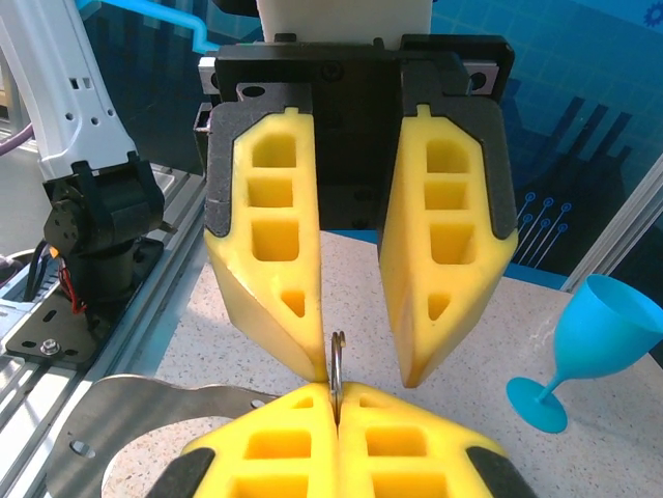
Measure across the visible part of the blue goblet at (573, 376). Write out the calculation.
Physical span ≈ 18.4 cm
Opposite edges: (535, 427), (638, 290)
Span in the image = √((638 - 535)² + (427 - 290)²) = 171 px
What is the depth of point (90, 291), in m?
0.386
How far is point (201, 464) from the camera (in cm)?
6.0
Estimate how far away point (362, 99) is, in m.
0.122
